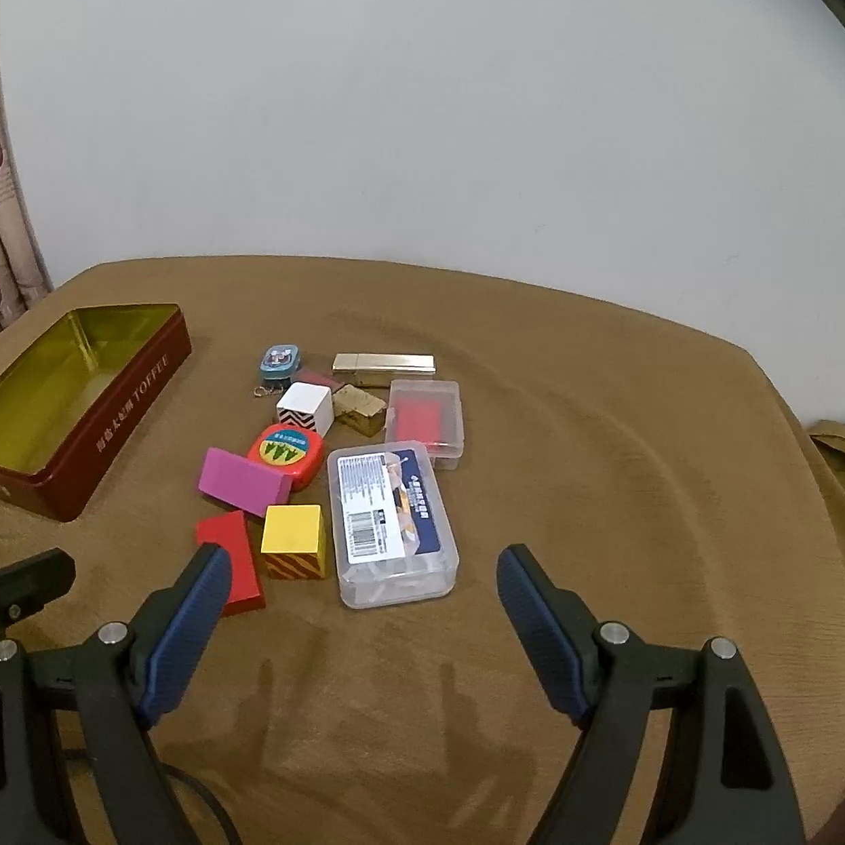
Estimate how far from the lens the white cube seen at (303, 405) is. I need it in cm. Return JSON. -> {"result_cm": 26.2}
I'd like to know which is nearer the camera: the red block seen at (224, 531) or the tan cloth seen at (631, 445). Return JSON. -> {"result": "red block"}
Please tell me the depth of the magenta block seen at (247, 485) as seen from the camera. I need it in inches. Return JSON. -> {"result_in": 8.8}
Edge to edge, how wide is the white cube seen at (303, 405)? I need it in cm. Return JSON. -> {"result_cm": 3.6}
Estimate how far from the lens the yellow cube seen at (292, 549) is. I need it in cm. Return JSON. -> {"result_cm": 19.0}
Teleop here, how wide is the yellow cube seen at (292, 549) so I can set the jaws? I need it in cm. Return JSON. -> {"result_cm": 3.1}
